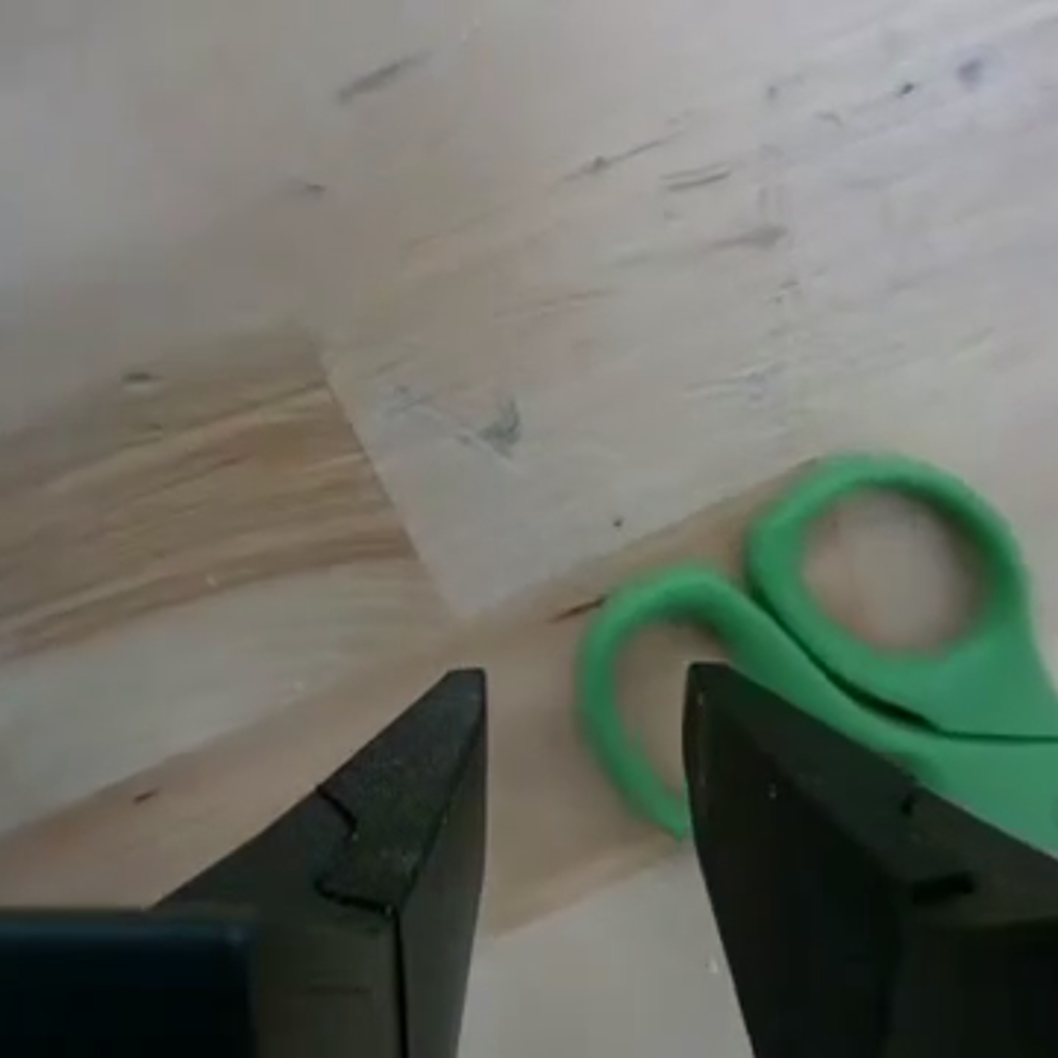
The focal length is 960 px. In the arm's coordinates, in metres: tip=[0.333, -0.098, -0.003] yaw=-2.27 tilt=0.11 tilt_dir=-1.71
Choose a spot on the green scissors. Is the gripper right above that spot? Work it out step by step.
Green scissors: pixel (959, 709)
Going straight down, the gripper lands at: (582, 683)
Offset right in the picture ~ 0.048 m
Offset up in the picture ~ -0.004 m
Picture right, in the arm's axes = (cos(yaw), sin(yaw)) = (cos(-2.27), sin(-2.27)) = (-0.644, -0.765)
Picture up, in the arm's axes = (-sin(yaw), cos(yaw)) = (0.765, -0.644)
Move = offset right * picture right + offset up * picture up = 0.048 * (-0.644, -0.765) + (-0.004) * (0.765, -0.644) = (-0.034, -0.034) m
Goal = tip + move = (0.333, -0.098) + (-0.034, -0.034) = (0.299, -0.132) m
Length of the move = sqrt((-0.034)**2 + (-0.034)**2) = 0.048 m
Lined up (within 0.02 m)? 0.048 >= 0.02, so no
